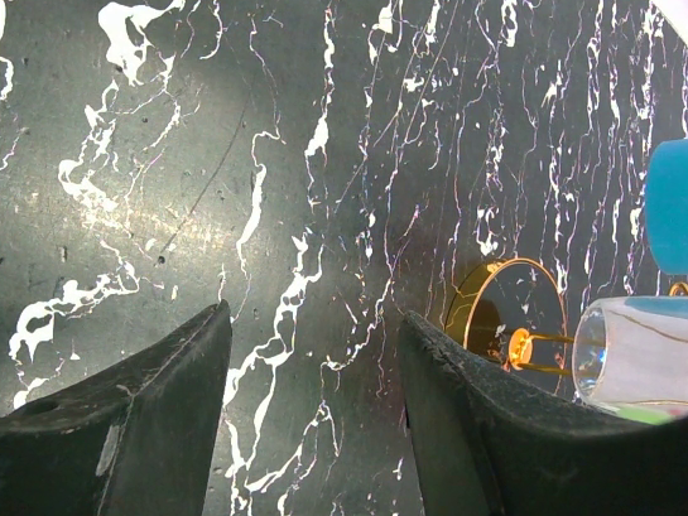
Prompt: Does the camera see pixel (466, 82) from a shorter distance than pixel (485, 504)? Format: JSON
Response: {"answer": false}

Prompt: From this vantage point, how far off is pixel (128, 163)? I need it in millimeters. Format: JSON
Response: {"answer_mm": 241}

Prompt: Estimate depth: pixel (390, 131). I need it in millimeters. Format: JSON
Response: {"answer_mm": 356}

Prompt: Along the viewing direction, how far away is pixel (217, 194)? I need it in millimeters. Format: JSON
Response: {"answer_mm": 273}

Prompt: From where this photo was taken, how far away is pixel (73, 245)? I need it in millimeters. Format: JSON
Response: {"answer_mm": 226}

Prompt: What's the range from the camera to pixel (582, 236)? I need it in millimeters. Format: JSON
Response: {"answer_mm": 538}

Prompt: Distance of pixel (73, 245) relative to pixel (390, 131)? I need it in millimeters. Format: JSON
Response: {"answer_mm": 223}

